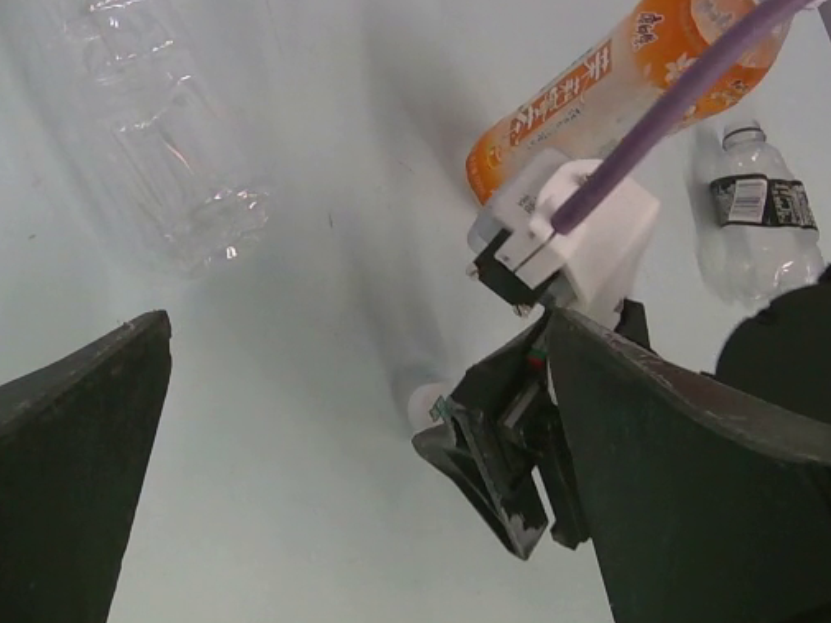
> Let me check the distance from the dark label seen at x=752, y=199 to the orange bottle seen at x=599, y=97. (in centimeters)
23.8 cm
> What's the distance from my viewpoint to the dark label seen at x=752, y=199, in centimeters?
47.5 cm
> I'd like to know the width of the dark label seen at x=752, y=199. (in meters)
0.037 m
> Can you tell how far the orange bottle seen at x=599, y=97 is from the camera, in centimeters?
31.5 cm
